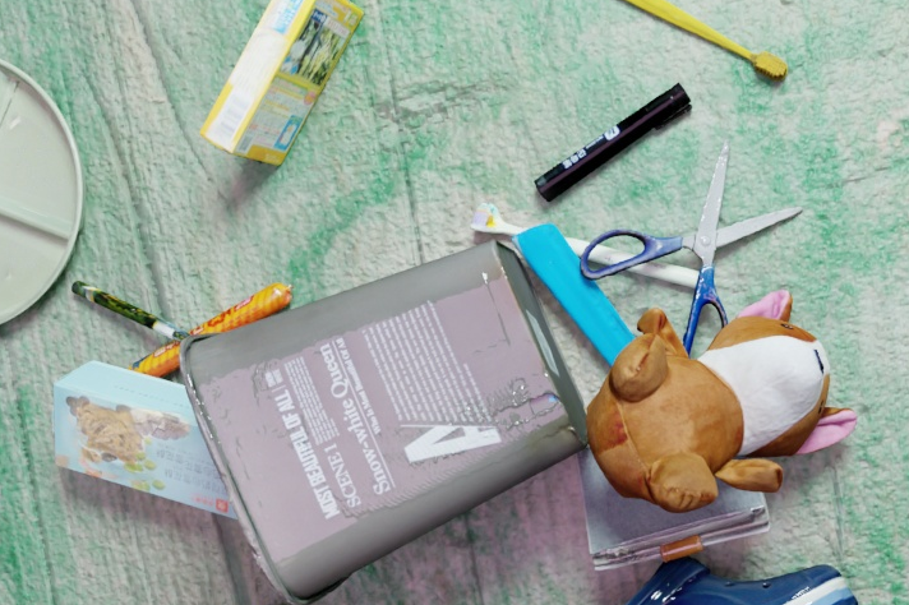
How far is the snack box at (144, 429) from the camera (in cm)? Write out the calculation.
Edge pixels: (54, 384), (235, 517)
True span across the view ≈ 17.4 cm
Apparent span = √((235 − 54)² + (517 − 384)²) = 225 px
Focal length ≈ 1170 px
Depth = focal length × true span / apparent span = 1170 × 17.4 / 225 = 90.5 cm
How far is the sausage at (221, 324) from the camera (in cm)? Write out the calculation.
Edge pixels: (142, 373), (291, 288)
True span across the view ≈ 13.5 cm
Apparent span = √((291 − 142)² + (373 − 288)²) = 172 px
Depth = focal length × true span / apparent span = 1170 × 13.5 / 172 = 91.8 cm
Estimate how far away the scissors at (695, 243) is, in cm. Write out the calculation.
Edge pixels: (726, 144), (608, 276)
True span across the view ≈ 12.8 cm
Apparent span = √((726 − 608)² + (276 − 144)²) = 177 px
Depth = focal length × true span / apparent span = 1170 × 12.8 / 177 = 84.6 cm
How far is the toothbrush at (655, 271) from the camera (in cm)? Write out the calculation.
Edge pixels: (472, 215), (697, 275)
True span across the view ≈ 17.4 cm
Apparent span = √((697 − 472)² + (275 − 215)²) = 233 px
Depth = focal length × true span / apparent span = 1170 × 17.4 / 233 = 87.4 cm
